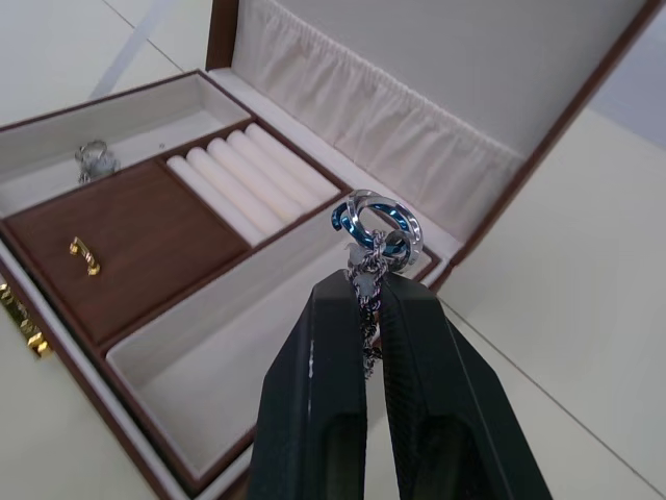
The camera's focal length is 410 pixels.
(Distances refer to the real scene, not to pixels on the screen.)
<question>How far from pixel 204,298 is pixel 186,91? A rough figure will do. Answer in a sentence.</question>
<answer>I'd say 18 centimeters.</answer>
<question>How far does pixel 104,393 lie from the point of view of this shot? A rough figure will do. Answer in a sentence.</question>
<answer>I'd estimate 14 centimeters.</answer>
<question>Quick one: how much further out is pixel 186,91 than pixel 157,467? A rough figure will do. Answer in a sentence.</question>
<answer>It's 16 centimeters farther away.</answer>
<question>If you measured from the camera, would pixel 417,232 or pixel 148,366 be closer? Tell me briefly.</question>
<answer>Pixel 417,232.</answer>
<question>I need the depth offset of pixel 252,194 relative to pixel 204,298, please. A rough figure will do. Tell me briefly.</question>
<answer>Something like 4 centimeters.</answer>
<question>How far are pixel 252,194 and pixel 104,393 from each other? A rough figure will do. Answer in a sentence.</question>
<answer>They're about 12 centimeters apart.</answer>
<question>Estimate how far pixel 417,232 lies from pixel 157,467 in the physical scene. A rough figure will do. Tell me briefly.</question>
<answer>Straight line: 11 centimeters.</answer>
